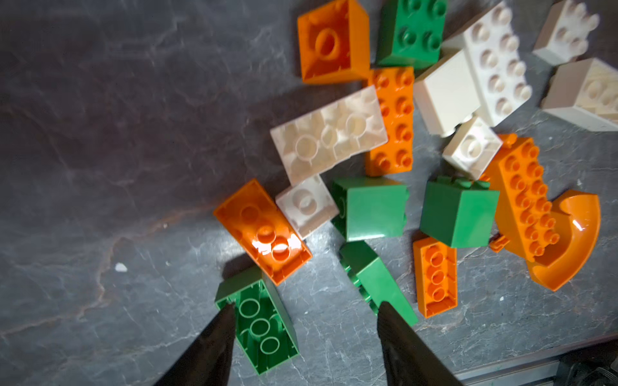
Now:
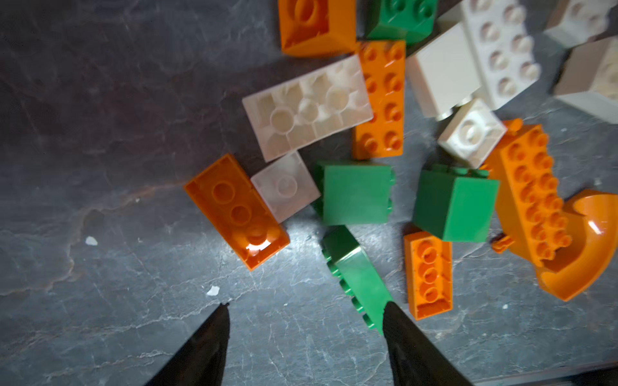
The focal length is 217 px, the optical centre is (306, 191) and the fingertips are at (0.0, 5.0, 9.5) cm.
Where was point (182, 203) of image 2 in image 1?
[208, 226]
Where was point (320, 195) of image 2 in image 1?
[339, 212]
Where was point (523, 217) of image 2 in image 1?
[518, 220]
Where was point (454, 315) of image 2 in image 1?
[458, 310]
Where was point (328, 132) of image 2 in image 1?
[347, 154]
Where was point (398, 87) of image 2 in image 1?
[408, 110]
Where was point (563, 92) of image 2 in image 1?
[550, 107]
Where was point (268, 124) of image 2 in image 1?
[292, 151]
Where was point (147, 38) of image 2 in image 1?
[172, 72]
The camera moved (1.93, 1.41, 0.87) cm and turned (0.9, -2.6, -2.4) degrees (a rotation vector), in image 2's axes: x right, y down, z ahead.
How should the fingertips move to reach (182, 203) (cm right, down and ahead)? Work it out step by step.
In image 1: (208, 226)
Lens distortion: small
Corrected for the turn = (208, 226) rotated by (-0.9, 2.6, 2.4) degrees = (218, 225)
Shift in x = 218 - 182 = 36 px
Pixels from centre = 218 - 306 = -88 px
Depth = (focal length * move right - pixels from centre * move ahead) / shift = (217 * 1.93 - (-88) * 0.87) / 36 = (418.81 - (-76.56)) / 36 = 495.37 / 36 = 13.8 cm
Right of the camera = (x - centre x) * depth / focal length = (182 - 306) * 13.8 / 217 = -7.9 cm
Down from the camera = (y - centre y) * depth / focal length = (203 - 191) * 13.8 / 217 = 0.8 cm
From the fingertips = (right, down, depth) - fingertips = (-7.9, 0.8, 13.8) - (0.0, 5.0, 9.5) = (-7.9, -4.2, 4.3) cm
Would closing now pinch that exact spot? no
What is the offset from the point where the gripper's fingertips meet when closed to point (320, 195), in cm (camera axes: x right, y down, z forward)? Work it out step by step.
In image 1: (339, 212)
Lens distortion: small
Corrected for the turn = (339, 212) rotated by (-0.9, 2.6, 2.4) degrees = (348, 217)
Shift in x = 348 - 320 = 28 px
Pixels from centre = 348 - 306 = 42 px
Depth = (focal length * move right - pixels from centre * move ahead) / shift = (217 * 1.93 - 42 * 0.87) / 28 = (418.81 - 36.54) / 28 = 382.27 / 28 = 13.7 cm
Right of the camera = (x - centre x) * depth / focal length = (320 - 306) * 13.7 / 217 = 0.9 cm
Down from the camera = (y - centre y) * depth / focal length = (195 - 191) * 13.7 / 217 = 0.3 cm
From the fingertips = (right, down, depth) - fingertips = (0.9, 0.3, 13.7) - (0.0, 5.0, 9.5) = (0.9, -4.7, 4.2) cm
Would closing now pinch that exact spot? no
